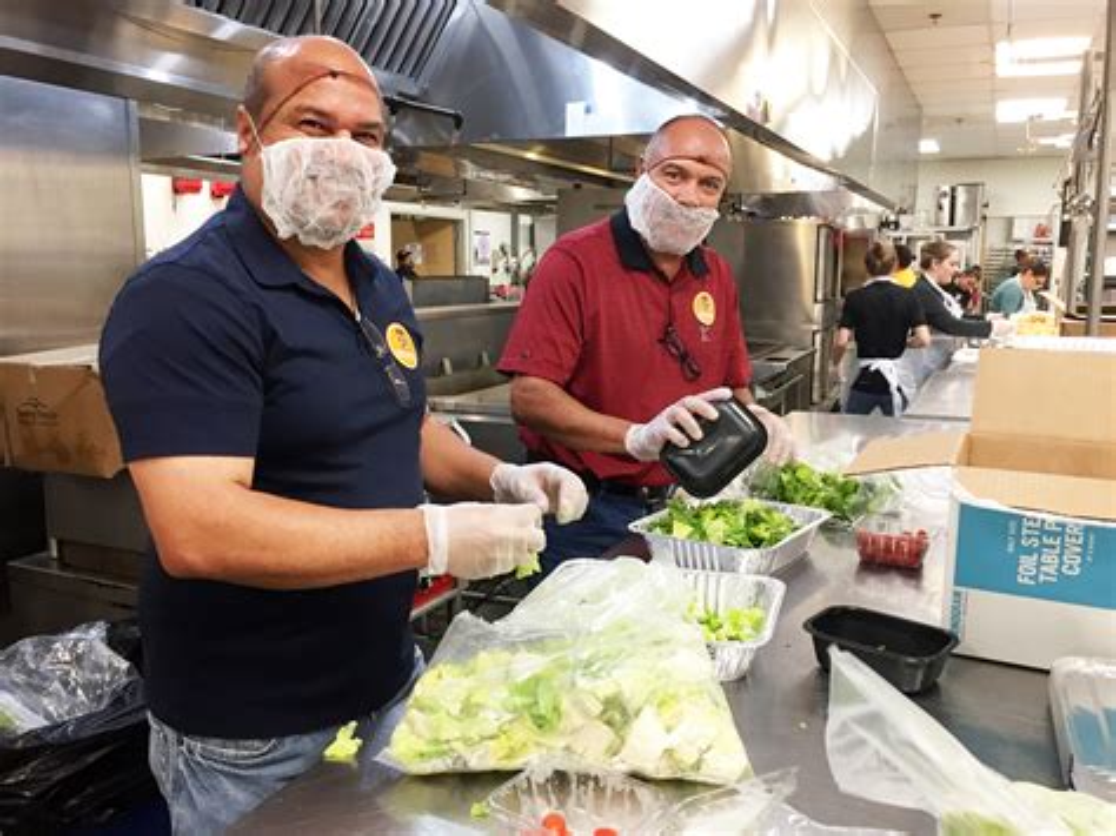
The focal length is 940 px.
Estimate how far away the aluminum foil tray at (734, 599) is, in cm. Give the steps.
Edge pixels: (727, 572), (727, 682)
Real span ≈ 16.2 cm
Span in pixels = 682 − 572 = 110 px
Distance = focal length × real span / span in pixels = 940 × 16.2 / 110 = 138.4 cm
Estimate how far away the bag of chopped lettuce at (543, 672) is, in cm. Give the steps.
Edge pixels: (380, 755), (750, 767)
Real span ≈ 37.9 cm
Span in pixels = √((750 − 380)² + (767 − 755)²) = 370 px
Distance = focal length × real span / span in pixels = 940 × 37.9 / 370 = 96.3 cm
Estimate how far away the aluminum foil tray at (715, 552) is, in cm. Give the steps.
Edge pixels: (629, 528), (815, 537)
Real span ≈ 30.6 cm
Span in pixels = √((815 − 629)² + (537 − 528)²) = 186 px
Distance = focal length × real span / span in pixels = 940 × 30.6 / 186 = 154.6 cm
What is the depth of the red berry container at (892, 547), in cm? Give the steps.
Edge pixels: (855, 542), (929, 542)
Real span ≈ 13.8 cm
Span in pixels = 929 − 855 = 74 px
Distance = focal length × real span / span in pixels = 940 × 13.8 / 74 = 175.3 cm
